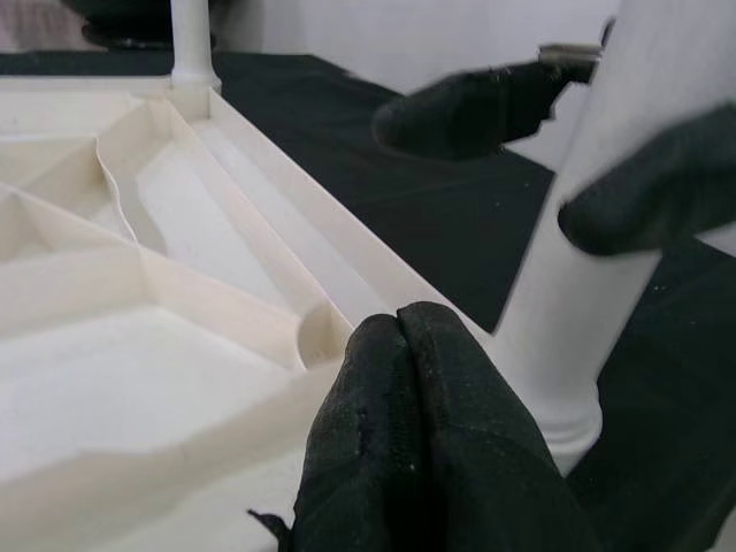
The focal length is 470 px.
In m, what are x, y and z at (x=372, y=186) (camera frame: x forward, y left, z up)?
(0.419, -0.001, 0.081)

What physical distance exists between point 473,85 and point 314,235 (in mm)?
159

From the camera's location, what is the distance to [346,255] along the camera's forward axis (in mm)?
281

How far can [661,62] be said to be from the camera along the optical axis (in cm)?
10.2

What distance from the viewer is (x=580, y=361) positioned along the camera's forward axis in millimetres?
155

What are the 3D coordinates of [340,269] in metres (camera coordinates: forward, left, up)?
(0.272, 0.017, 0.005)

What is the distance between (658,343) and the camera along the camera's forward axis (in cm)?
29.2

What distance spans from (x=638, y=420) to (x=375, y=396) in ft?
0.736

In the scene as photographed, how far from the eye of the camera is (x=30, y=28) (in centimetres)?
101.5

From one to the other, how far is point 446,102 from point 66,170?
0.241 meters

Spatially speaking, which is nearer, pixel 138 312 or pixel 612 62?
pixel 612 62

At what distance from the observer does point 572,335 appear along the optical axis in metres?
0.149

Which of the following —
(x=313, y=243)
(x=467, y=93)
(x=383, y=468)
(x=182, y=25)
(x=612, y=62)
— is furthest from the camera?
(x=182, y=25)

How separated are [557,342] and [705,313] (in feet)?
0.822

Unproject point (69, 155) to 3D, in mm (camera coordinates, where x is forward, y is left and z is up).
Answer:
(288, 186, 76)

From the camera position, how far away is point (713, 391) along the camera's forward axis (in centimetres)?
26.3

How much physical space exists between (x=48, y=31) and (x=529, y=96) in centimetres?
122.9

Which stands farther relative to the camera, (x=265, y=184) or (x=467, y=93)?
(x=265, y=184)

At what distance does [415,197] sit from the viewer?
418mm

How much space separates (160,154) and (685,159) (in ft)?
1.210

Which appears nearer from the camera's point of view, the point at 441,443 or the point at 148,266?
the point at 441,443

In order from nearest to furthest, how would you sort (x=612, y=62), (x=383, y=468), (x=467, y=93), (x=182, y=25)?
(x=383, y=468) → (x=612, y=62) → (x=467, y=93) → (x=182, y=25)

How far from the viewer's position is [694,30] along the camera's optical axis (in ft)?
0.321
